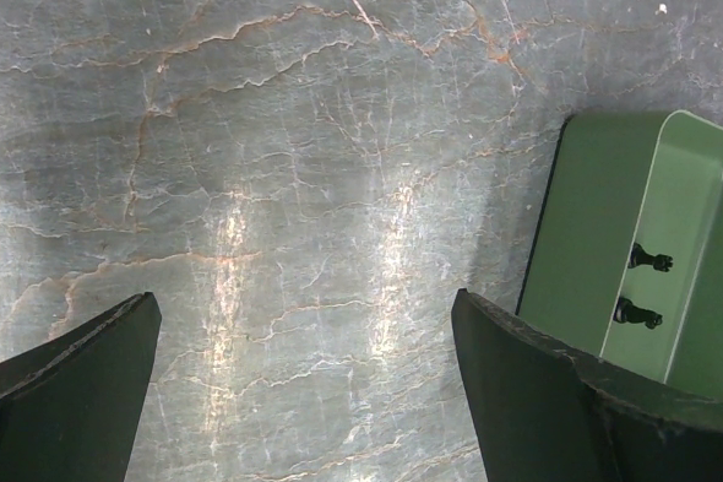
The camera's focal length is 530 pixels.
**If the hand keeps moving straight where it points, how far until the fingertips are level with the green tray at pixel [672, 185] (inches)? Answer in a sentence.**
To be level with the green tray at pixel [672, 185], the gripper must still advance 7 inches.

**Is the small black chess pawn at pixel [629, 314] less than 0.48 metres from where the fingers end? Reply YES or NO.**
YES

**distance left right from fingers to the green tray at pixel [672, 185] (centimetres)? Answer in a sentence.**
With respect to the gripper tips, the lateral displacement of the green tray at pixel [672, 185] is 25 centimetres right.

